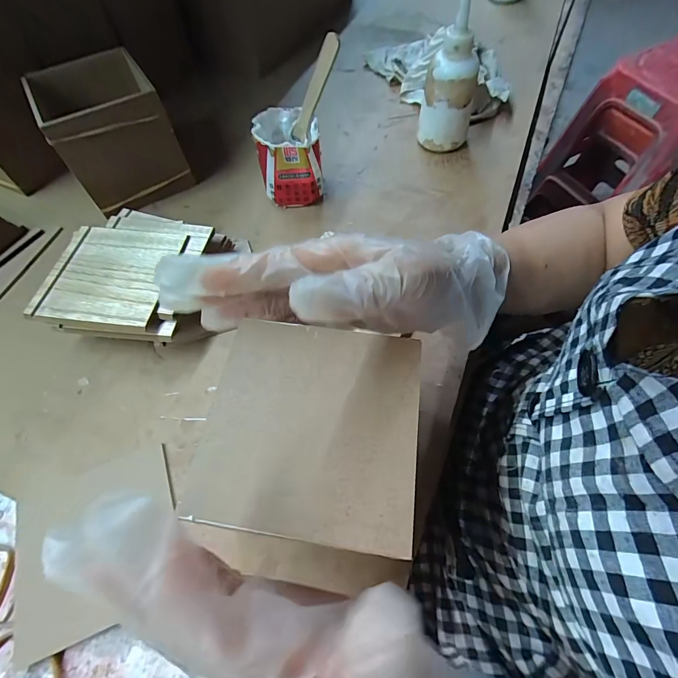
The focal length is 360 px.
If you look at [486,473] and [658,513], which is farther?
[486,473]

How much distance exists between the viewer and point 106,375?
0.326 metres

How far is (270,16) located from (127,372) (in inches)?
23.68

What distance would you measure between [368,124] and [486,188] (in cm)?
19.1

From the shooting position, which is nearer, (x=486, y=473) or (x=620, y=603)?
(x=620, y=603)

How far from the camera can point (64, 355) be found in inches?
13.15

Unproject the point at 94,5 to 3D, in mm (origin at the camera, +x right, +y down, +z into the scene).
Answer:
(-284, -387, 423)

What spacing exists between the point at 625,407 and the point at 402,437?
4.01 inches

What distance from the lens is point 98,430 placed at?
0.303m

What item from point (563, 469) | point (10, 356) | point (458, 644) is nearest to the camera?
point (563, 469)

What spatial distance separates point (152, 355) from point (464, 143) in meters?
0.442

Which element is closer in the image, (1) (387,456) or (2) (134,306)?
(1) (387,456)

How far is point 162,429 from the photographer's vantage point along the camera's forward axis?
300mm

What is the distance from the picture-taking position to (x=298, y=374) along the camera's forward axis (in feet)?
0.657

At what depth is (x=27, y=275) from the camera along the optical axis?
0.386 m

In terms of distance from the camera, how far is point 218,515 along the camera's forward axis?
16.7 centimetres

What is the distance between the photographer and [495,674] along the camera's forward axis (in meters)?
0.281

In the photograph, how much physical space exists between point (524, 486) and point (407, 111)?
496 millimetres

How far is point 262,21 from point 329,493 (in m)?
0.732

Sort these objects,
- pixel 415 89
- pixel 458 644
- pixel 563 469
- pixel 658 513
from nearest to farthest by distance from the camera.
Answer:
pixel 658 513, pixel 563 469, pixel 458 644, pixel 415 89

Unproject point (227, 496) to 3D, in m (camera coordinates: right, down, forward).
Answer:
(-0.052, 0.074, 0.171)

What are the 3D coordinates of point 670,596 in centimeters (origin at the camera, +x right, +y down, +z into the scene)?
(12.7, 9.9, 14.0)

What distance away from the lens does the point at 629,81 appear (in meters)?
0.956
